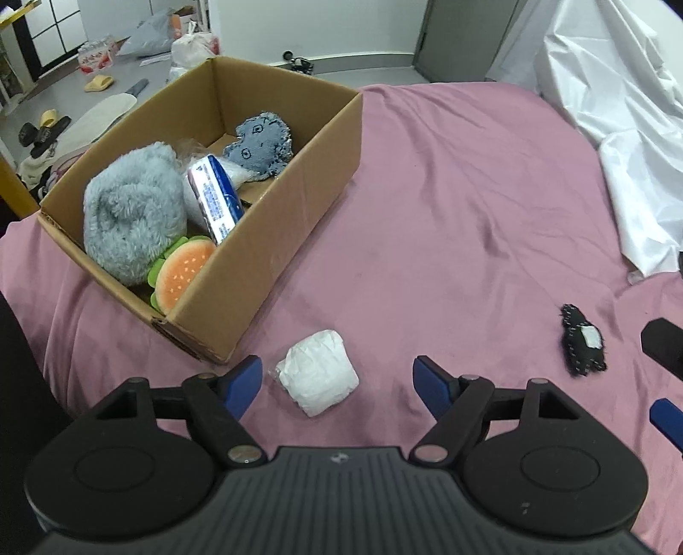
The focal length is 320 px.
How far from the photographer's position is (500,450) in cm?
5.6

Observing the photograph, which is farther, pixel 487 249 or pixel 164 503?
pixel 487 249

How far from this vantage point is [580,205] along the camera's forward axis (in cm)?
29.5

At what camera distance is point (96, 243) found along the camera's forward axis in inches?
6.25

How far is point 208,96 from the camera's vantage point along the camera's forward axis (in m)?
0.238

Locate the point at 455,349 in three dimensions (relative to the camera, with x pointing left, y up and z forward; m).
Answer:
(-0.083, -0.046, 0.212)

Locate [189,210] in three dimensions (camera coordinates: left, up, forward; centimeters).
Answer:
(10.0, 5.0, 19.3)

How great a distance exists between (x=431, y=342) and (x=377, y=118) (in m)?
0.248

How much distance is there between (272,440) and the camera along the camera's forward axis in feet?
0.589

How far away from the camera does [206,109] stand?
0.247 metres

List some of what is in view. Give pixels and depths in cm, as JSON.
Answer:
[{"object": "plush burger", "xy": [182, 269], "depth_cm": 17.7}, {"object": "grey fluffy toy", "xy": [128, 214], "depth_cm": 16.4}, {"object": "blue-and-white packet", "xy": [216, 199], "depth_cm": 17.4}, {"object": "open cardboard box", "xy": [290, 222], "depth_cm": 18.4}, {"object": "denim pouch", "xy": [261, 145], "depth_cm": 24.3}, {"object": "pink bed sheet", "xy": [448, 214], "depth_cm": 26.1}]

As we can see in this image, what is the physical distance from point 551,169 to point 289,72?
1.072 ft

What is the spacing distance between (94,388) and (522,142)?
521mm

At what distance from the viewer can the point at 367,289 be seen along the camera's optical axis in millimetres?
230

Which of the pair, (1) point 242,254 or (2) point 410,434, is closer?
(1) point 242,254

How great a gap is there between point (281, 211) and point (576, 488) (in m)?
0.169

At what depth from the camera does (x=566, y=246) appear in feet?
0.866

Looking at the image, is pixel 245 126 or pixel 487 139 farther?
pixel 487 139
